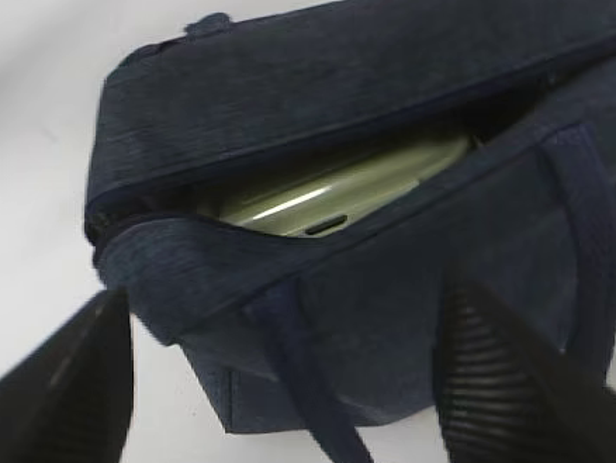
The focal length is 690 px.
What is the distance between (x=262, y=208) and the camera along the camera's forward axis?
0.276 m

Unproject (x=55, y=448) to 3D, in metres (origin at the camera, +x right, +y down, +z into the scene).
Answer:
(-0.030, 0.026, 0.084)

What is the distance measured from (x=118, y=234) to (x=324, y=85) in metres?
0.093

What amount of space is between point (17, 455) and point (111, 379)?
1.37 inches

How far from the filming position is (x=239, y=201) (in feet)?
0.908

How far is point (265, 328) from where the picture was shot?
215mm

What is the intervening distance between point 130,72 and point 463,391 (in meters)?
0.204

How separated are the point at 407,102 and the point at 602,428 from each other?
0.605 feet

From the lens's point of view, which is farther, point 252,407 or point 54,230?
point 54,230

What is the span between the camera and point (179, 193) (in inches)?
10.83

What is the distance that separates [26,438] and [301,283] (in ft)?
0.469

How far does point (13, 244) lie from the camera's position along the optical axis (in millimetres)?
459

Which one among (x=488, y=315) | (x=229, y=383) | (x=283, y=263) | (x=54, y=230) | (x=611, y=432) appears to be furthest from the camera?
(x=54, y=230)

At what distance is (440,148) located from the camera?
10.78 inches

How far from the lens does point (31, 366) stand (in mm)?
90

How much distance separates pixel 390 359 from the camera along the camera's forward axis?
24.2 cm

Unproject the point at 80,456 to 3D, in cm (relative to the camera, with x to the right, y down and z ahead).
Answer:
(-3.0, 3.0, 9.4)

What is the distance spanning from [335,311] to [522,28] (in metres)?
0.122

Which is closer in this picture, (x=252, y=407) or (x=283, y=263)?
(x=283, y=263)

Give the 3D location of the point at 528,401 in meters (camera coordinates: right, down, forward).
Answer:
(0.026, 0.020, 0.086)

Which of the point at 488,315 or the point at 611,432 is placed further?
the point at 488,315

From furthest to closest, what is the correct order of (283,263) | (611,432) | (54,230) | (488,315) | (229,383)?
(54,230) → (229,383) → (283,263) → (488,315) → (611,432)

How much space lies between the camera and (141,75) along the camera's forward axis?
0.265m
